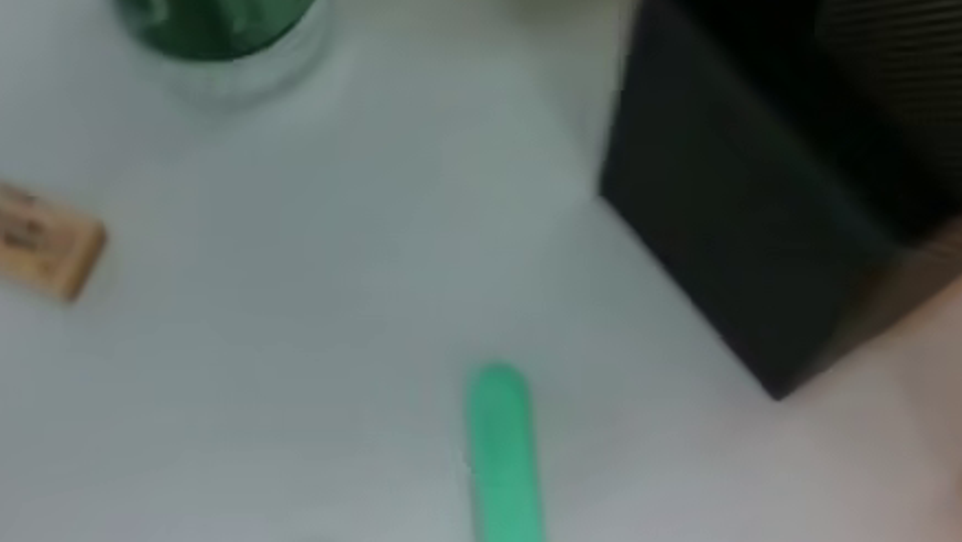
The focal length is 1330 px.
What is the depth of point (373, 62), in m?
0.376
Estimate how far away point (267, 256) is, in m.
0.355
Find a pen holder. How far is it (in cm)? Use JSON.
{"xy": [903, 34], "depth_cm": 31.6}
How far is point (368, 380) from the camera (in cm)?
34.0
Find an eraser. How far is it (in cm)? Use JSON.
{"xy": [27, 241], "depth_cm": 35.0}
